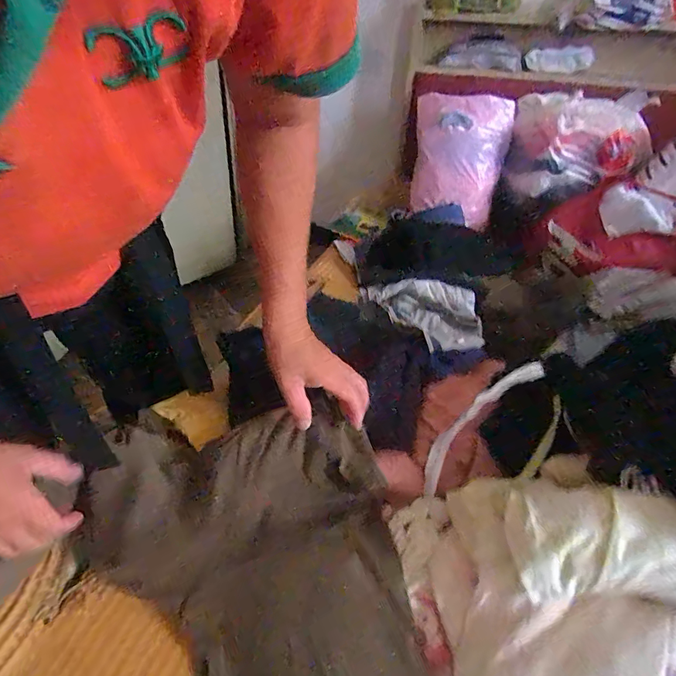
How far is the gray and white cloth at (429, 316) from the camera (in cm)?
65.9
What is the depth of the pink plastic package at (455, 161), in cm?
100.0
